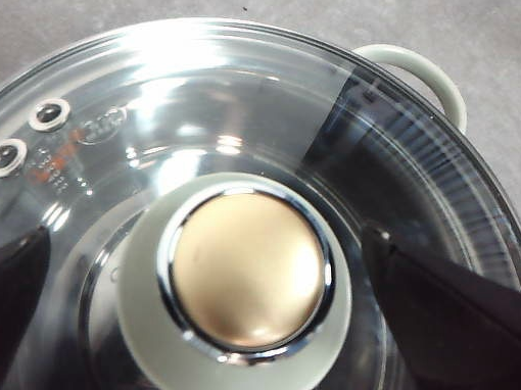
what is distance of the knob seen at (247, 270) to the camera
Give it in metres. Approx. 0.120 m
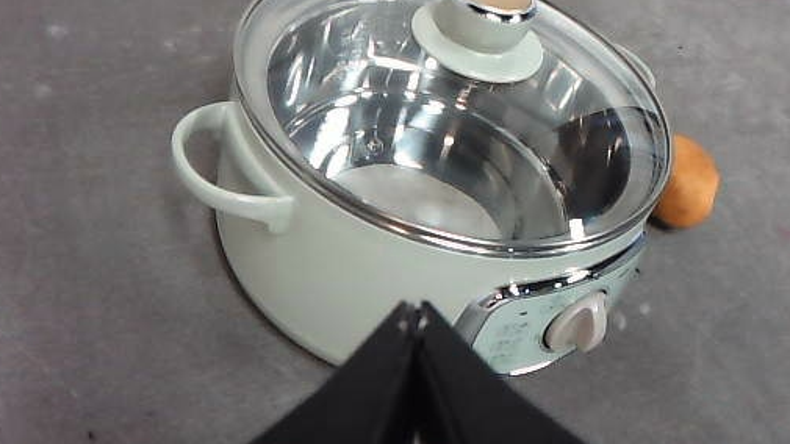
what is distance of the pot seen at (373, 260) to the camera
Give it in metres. Approx. 0.313 m
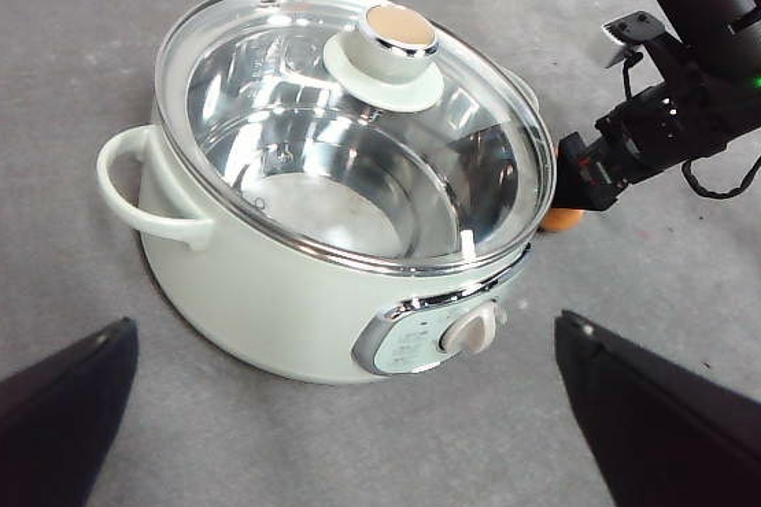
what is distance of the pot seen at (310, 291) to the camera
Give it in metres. Approx. 0.301 m
